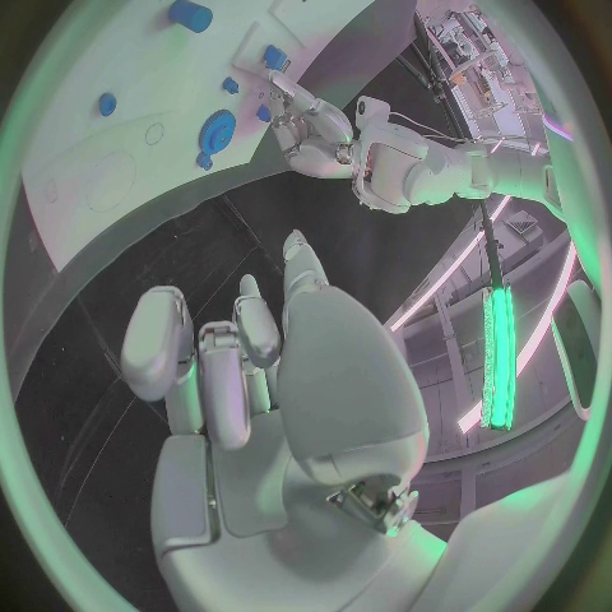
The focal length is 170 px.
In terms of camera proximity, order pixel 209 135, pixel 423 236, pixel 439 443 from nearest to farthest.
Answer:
pixel 209 135 < pixel 423 236 < pixel 439 443

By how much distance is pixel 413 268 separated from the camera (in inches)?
42.61

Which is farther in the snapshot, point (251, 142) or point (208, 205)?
point (208, 205)

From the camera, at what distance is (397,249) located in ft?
3.365

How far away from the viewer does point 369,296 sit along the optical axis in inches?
47.64

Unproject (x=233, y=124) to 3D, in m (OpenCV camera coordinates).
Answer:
(-0.100, -0.221, 0.194)

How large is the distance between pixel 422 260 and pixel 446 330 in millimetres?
1615

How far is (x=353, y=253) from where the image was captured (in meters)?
1.066

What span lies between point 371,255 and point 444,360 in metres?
2.370

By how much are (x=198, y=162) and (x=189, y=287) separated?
63.8 cm

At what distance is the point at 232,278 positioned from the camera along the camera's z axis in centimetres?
90.1

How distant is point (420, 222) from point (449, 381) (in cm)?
236.2

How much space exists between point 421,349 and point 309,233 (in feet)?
9.091

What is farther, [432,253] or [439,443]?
[439,443]

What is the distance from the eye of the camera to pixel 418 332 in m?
2.671

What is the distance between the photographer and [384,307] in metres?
1.257

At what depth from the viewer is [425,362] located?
2.442m

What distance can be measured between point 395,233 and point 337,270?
0.442 metres

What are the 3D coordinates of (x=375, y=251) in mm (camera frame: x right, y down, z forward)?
(498, -287, 1049)

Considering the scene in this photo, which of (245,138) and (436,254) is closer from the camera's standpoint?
(245,138)

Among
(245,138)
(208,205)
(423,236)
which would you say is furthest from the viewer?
(423,236)

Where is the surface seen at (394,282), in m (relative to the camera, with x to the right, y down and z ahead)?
(0.693, -0.139, 1.145)

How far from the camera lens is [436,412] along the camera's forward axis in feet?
6.535
